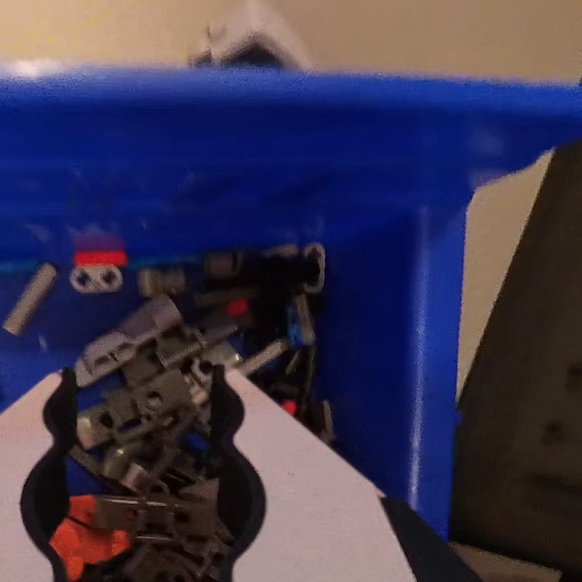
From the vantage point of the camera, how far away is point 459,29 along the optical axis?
247 mm

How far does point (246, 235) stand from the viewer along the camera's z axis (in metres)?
0.18

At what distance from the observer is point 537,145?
14.1cm

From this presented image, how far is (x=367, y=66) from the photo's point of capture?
9.11 inches

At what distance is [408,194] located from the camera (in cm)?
16.3

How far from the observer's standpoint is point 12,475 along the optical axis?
0.09 metres

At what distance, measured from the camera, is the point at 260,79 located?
99mm
